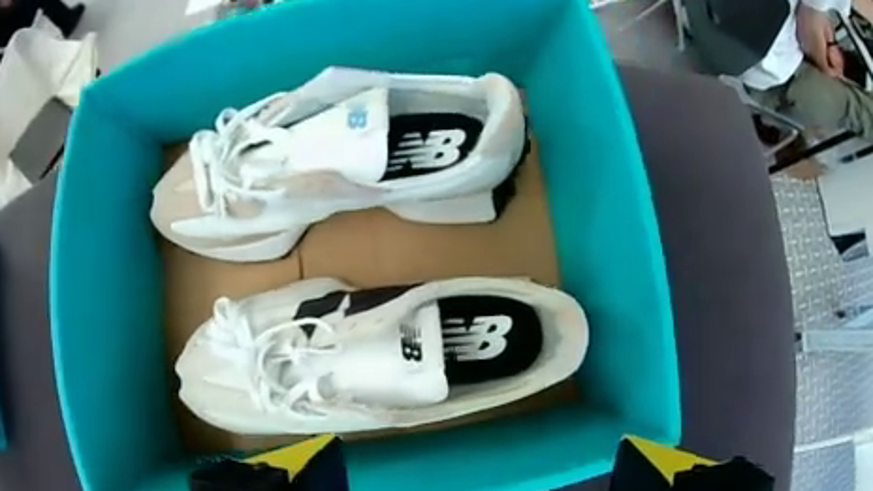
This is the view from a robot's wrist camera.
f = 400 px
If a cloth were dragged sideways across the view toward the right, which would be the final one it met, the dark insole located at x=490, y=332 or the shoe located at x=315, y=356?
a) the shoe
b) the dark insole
b
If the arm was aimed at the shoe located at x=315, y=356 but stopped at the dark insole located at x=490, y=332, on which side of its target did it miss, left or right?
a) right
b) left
a
